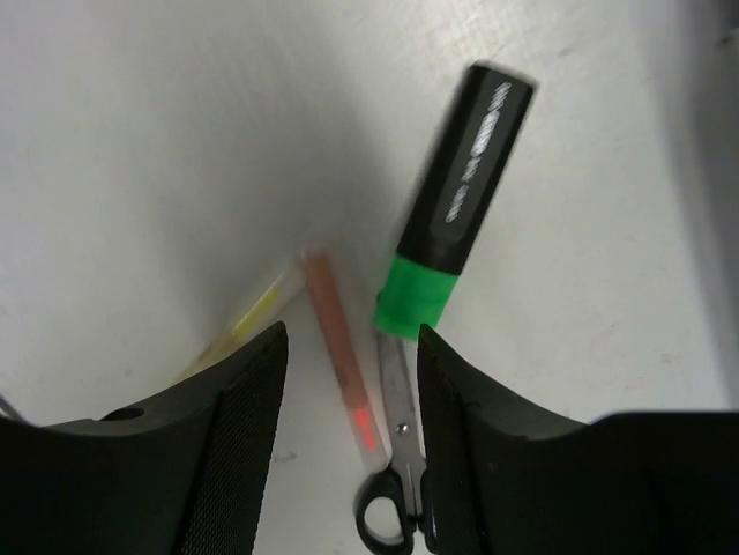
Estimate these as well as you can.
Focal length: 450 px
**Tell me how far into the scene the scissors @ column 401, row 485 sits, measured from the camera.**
About 0.233 m

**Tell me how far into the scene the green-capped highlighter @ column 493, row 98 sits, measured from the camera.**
About 0.150 m

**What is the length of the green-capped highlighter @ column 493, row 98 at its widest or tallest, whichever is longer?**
About 0.102 m

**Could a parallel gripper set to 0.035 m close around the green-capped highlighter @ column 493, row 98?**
Yes

